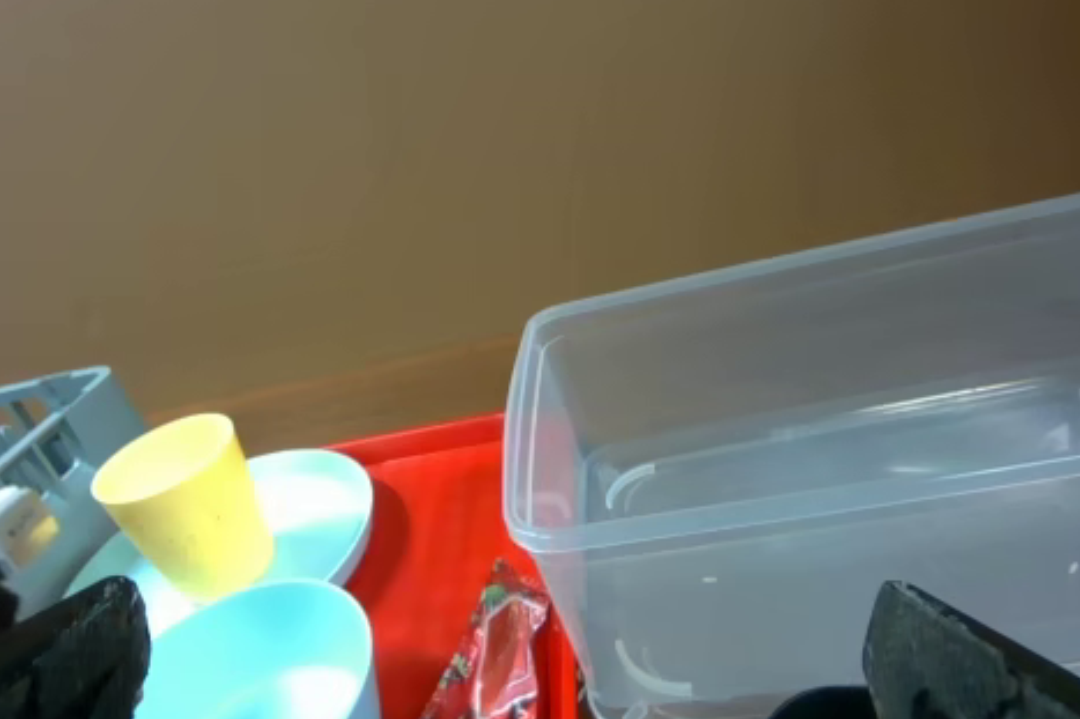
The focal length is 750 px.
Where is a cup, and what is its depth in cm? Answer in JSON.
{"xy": [172, 488], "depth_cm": 36.1}
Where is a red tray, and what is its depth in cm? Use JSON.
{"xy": [438, 537], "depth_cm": 41.4}
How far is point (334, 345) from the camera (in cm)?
65.6
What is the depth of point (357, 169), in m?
0.59
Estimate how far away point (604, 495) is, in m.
0.40
